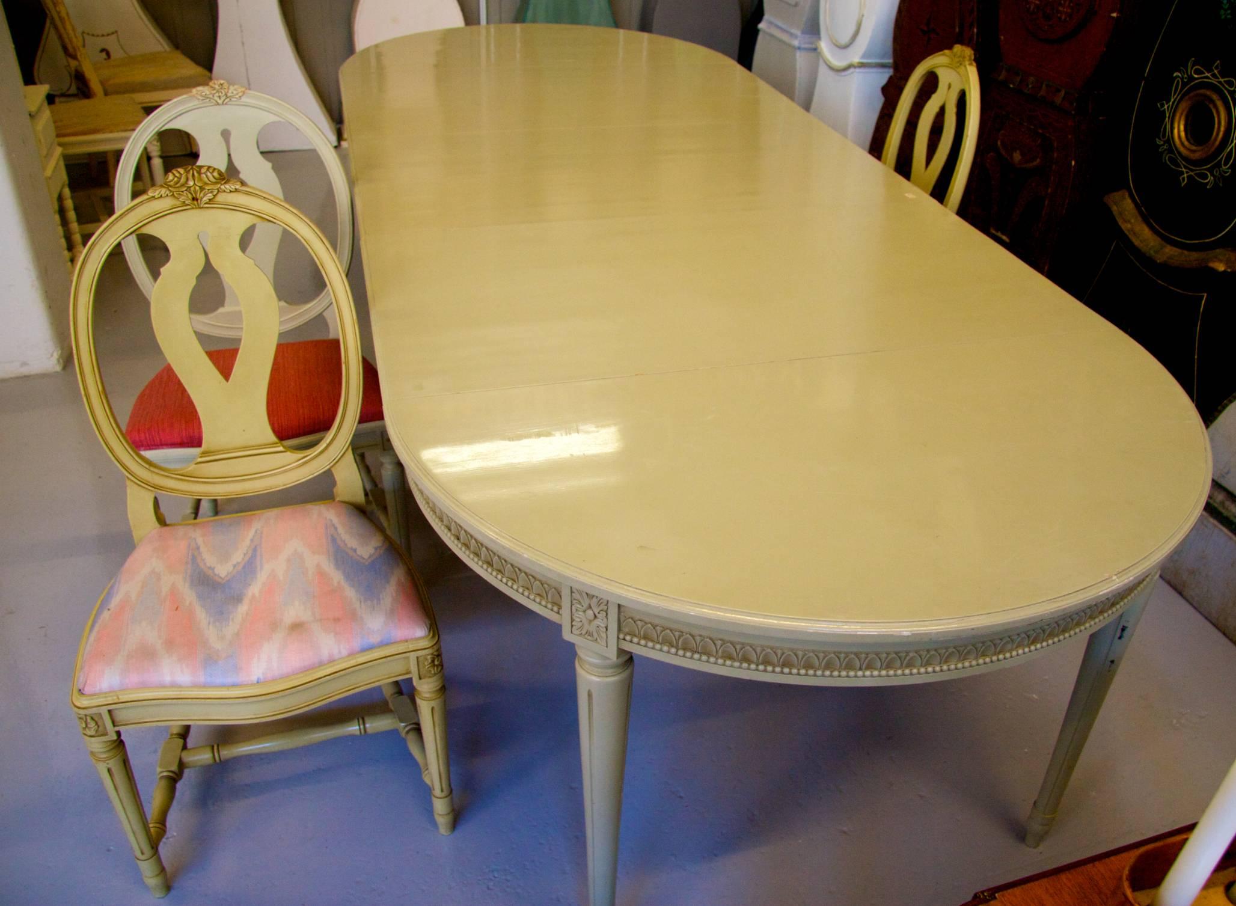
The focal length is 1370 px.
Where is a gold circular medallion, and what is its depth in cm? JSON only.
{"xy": [1199, 124], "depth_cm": 280.7}
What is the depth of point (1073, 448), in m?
1.925
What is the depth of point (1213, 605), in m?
2.876
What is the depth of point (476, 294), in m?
2.300
